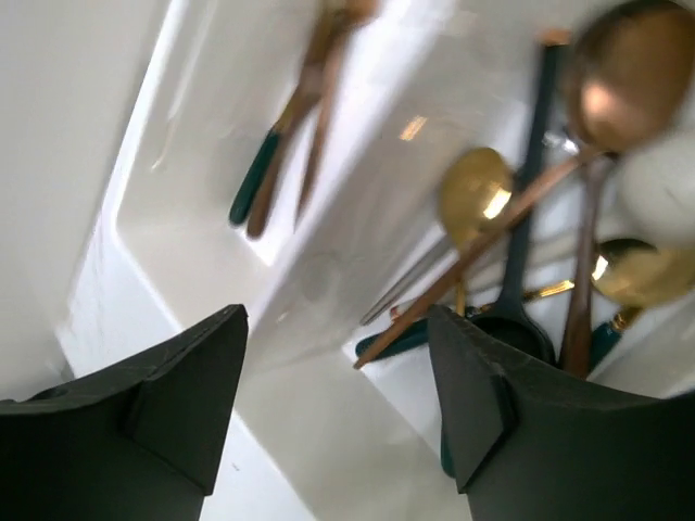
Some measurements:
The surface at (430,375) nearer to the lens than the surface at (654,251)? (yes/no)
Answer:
No
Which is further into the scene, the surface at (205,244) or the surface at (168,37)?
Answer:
surface at (205,244)
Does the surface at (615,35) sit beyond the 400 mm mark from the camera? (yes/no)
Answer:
No
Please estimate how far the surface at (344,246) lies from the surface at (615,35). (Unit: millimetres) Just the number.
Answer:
152
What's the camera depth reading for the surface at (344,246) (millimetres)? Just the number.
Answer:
220
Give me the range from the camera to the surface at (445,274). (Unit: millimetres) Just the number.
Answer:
238
